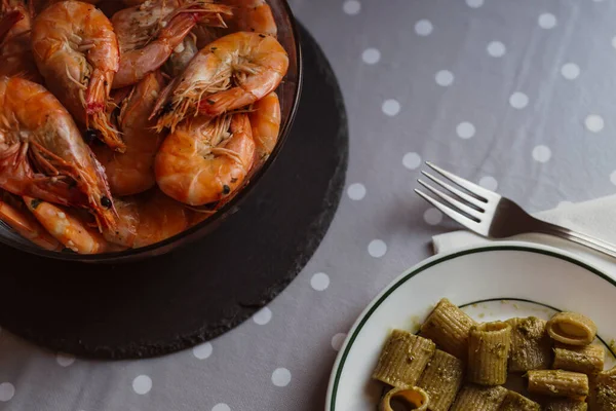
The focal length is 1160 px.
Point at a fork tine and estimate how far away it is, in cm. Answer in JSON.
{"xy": [466, 184], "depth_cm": 71.8}
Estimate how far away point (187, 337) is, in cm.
69.6
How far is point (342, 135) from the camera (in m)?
0.746
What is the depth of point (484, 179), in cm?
73.3
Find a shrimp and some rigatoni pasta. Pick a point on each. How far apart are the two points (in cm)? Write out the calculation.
Shrimp: at (224, 78), depth: about 67.9 cm
Rigatoni pasta: at (403, 359), depth: about 66.2 cm
Gap in the image plane: about 19.3 cm
Depth gap = 67.9 - 66.2 = 1.7 cm
Distance = sqrt(gap in the image plane^2 + depth gap^2) = sqrt(19.3^2 + 1.7^2) = 19.4 cm
